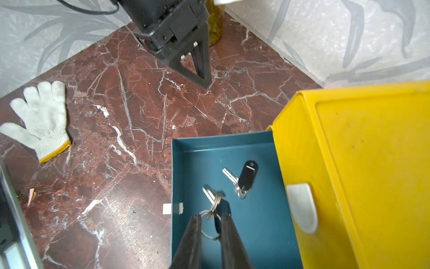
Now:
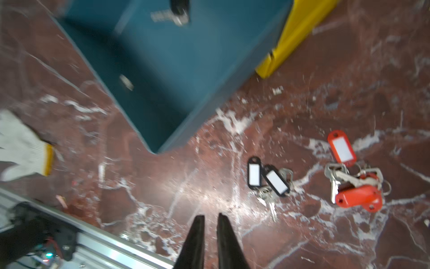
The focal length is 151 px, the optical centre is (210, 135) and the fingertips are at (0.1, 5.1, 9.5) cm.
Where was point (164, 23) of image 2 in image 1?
[227, 180]
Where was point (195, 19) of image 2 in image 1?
[248, 200]
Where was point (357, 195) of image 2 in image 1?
out of view
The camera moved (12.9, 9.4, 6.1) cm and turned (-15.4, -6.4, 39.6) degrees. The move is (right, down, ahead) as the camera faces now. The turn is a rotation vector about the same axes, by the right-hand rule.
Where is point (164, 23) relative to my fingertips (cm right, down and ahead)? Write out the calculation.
Same point in image 1: (227, 180)
Lens distortion: small, but non-square pixels can throw off triangulation
Depth ≈ 19.0 cm
Right of the camera ≈ -5.8 cm
Down from the camera ≈ -13.2 cm
Offset = (right, down, depth) - fingertips = (-5.8, -13.2, 19.0) - (0.1, 5.1, 9.5) = (-5.9, -18.3, 9.5) cm
If I closed now, would that point be between the fingertips? no
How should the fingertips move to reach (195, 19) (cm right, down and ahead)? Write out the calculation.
Same point in image 1: (248, 200)
Lens distortion: small, but non-square pixels can throw off triangulation
Depth ≈ 17.8 cm
Right of the camera ≈ -1.7 cm
Down from the camera ≈ -12.7 cm
Offset = (right, down, depth) - fingertips = (-1.7, -12.7, 17.8) - (0.1, 5.1, 9.5) = (-1.8, -17.8, 8.3) cm
If I closed now, would that point be between the fingertips? no
